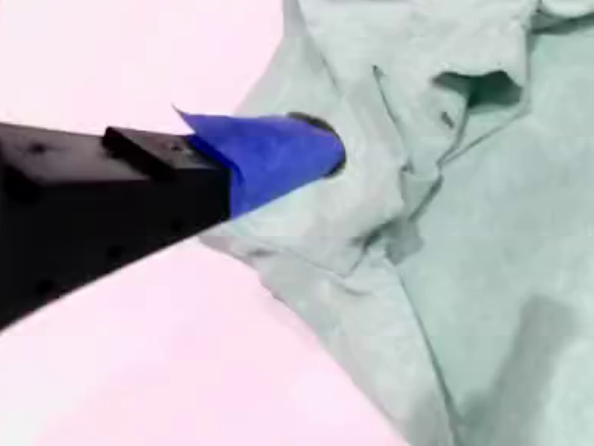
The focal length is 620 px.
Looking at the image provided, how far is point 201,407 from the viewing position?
0.240 m

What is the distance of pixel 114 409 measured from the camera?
27.8 centimetres

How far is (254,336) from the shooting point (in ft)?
0.741

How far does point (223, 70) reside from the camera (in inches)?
10.34

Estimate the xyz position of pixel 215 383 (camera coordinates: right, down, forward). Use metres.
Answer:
(-0.030, 0.060, 0.237)

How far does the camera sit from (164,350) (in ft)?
0.856

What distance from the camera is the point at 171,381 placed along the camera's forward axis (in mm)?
255

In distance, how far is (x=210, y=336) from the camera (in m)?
0.242

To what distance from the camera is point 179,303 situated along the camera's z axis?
10.16 inches

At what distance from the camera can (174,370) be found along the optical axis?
25.4 centimetres
